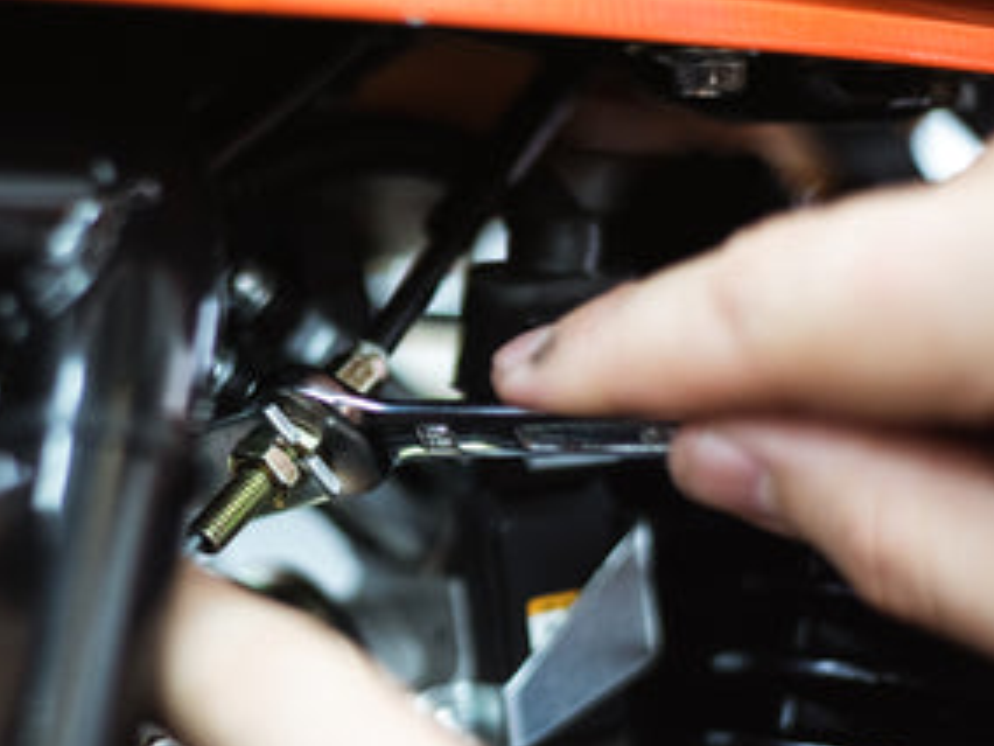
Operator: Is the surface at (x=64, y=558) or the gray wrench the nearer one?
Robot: surface at (x=64, y=558)
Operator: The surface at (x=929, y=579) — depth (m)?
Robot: 0.209
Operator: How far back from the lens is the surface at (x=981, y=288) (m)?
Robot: 0.190
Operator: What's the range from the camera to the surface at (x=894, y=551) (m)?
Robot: 0.211
